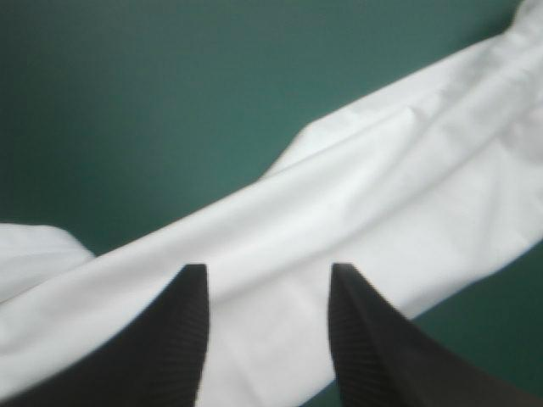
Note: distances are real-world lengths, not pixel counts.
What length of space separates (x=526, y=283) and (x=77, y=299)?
0.991 feet

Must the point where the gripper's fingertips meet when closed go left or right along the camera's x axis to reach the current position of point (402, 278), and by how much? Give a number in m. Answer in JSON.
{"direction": "right", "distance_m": 0.090}

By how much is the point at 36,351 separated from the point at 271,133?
0.191m

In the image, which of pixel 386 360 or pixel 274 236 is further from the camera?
pixel 274 236

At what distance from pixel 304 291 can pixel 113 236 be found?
4.93 inches

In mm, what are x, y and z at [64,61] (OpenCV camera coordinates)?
(-129, -77, 268)

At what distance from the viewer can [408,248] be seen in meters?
0.289

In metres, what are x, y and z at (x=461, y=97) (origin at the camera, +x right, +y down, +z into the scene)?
(0.140, -0.062, 0.308)

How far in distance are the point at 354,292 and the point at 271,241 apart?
17.7cm

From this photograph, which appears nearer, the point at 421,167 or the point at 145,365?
the point at 145,365

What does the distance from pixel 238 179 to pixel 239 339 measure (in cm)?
10.1

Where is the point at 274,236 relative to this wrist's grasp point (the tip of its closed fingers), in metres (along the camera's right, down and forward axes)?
(0.003, 0.004, 0.153)

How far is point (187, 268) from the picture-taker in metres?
0.112

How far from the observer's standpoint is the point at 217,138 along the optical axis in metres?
0.277

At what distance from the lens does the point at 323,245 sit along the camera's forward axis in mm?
279

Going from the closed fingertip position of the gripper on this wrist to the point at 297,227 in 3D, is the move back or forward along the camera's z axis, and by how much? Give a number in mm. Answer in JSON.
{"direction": "forward", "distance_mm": 157}

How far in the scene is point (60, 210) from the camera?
0.257 meters

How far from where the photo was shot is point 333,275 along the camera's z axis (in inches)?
4.31

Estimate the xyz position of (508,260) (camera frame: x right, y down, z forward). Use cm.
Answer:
(17.1, 5.6, 30.1)

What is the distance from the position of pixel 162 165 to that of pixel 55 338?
118 mm

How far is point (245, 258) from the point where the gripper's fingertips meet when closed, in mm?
150

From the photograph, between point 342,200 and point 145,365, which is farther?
point 342,200

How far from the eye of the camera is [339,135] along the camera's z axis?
0.957 ft

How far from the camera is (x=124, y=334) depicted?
3.19 inches

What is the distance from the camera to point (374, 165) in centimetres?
29.1
